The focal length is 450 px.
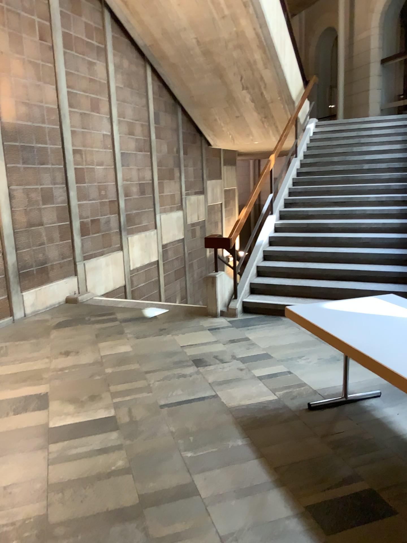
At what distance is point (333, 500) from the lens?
2.25 meters

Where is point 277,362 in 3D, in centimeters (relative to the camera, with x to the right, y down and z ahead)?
(65, 84, 391)

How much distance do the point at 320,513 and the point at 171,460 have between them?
2.85 ft

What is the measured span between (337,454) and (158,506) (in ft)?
3.52

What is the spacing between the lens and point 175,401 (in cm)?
330

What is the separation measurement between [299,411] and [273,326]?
1.79 m

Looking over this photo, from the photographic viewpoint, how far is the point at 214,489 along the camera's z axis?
7.69 ft

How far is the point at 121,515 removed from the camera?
2.19 metres

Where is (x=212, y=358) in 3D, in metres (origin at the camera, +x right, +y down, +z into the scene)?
(0.08, 0.83, 4.04)

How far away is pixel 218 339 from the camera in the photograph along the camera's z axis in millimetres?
4500

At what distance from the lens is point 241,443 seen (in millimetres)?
2746

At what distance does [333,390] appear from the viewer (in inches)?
133

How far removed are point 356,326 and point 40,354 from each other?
2995 mm

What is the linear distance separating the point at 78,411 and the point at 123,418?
0.35 meters

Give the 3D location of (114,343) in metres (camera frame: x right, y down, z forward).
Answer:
(-0.87, 0.77, 4.46)

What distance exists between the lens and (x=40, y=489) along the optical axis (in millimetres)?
2400

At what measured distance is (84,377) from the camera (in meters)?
3.73
